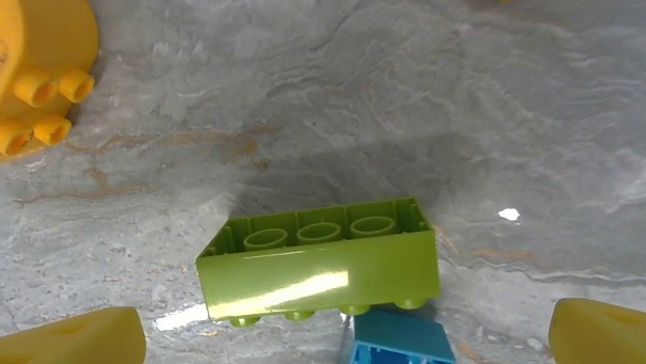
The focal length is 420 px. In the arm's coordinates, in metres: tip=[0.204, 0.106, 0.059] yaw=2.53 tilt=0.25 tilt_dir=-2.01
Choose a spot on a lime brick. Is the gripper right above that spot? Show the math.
Lime brick: at (320, 266)
Going straight down, the gripper lands at: (349, 286)
Offset right in the image ≈ -0.008 m
Offset up in the image ≈ 0.006 m
Image right, in the arm's axes = (cos(yaw), sin(yaw)) = (cos(2.53), sin(2.53)) = (-0.819, 0.574)
Image up, in the arm's axes = (-sin(yaw), cos(yaw)) = (-0.574, -0.819)
Move = offset right * image right + offset up * image up = -0.008 * (-0.819, 0.574) + 0.006 * (-0.574, -0.819) = (0.003, -0.010) m
New position = tip + move = (0.204, 0.106) + (0.003, -0.010) = (0.207, 0.096) m
Distance to move = sqrt(0.003^2 + (-0.010)^2) = 0.010 m
Lined up (within 0.02 m)? 0.010 < 0.02, so yes
